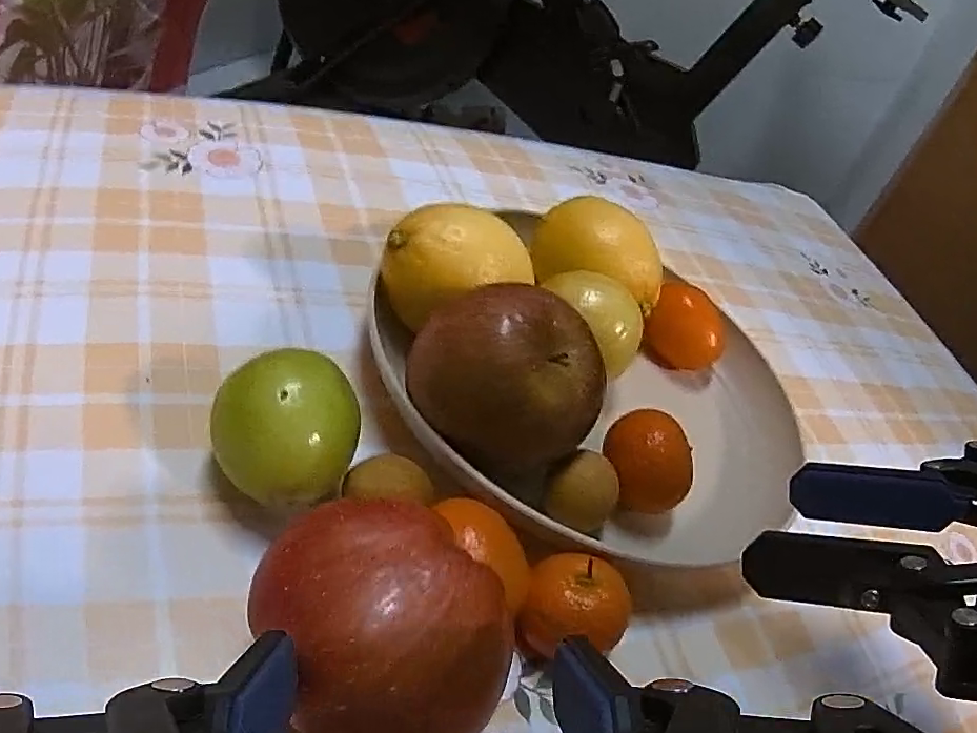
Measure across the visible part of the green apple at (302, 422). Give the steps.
True size: about 4.6 cm
Endpoints: (214, 461), (358, 398)
Size in pixels = sqrt((358 - 214)^2 + (461 - 398)^2) = 157 px
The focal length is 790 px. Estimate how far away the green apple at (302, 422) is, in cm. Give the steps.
Depth = focal length * true size / size in pixels = 790 * 4.6 / 157 = 23.1 cm
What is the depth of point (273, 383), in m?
0.220
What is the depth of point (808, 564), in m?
0.188
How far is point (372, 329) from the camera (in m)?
0.271
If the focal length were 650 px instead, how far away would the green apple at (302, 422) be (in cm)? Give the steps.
Depth = focal length * true size / size in pixels = 650 * 4.6 / 157 = 19.0 cm
